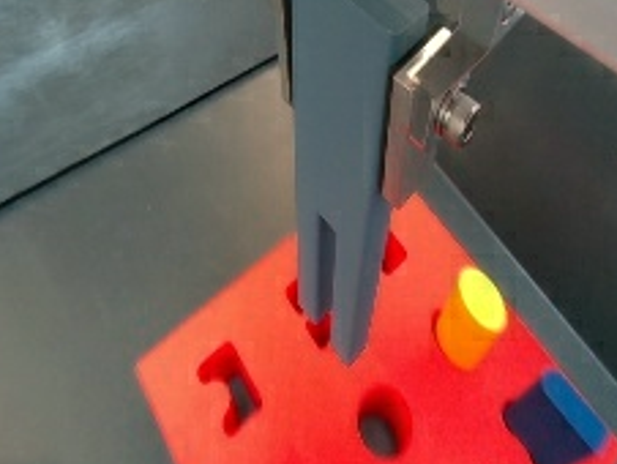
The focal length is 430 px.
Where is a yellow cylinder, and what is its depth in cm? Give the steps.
Location: (473, 315)
Opposite edges: (443, 306), (500, 334)
Span in the image = √((500 − 443)² + (334 − 306)²) = 64 px
Real span ≈ 4.0 cm
Depth = focal length × real span / span in the image = 430 × 4.0 / 64 = 26.9 cm
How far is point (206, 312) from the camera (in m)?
0.30
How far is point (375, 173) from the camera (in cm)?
13.8
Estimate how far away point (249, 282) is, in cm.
31.0
